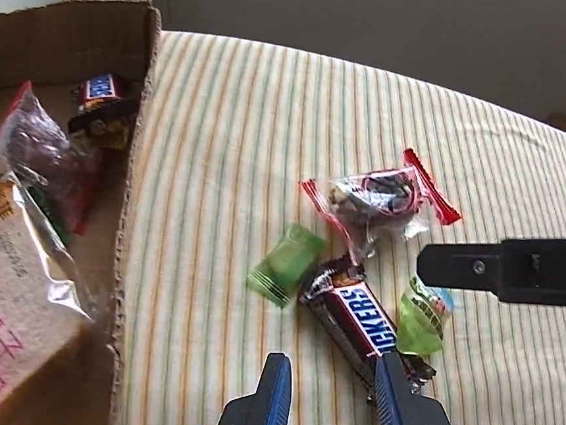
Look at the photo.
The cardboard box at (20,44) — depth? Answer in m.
0.170 m
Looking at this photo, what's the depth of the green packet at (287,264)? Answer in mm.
206 mm
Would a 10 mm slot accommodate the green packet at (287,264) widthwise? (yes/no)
no
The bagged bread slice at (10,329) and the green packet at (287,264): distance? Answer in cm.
13.6 cm
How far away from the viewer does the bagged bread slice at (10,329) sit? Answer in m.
0.115 m
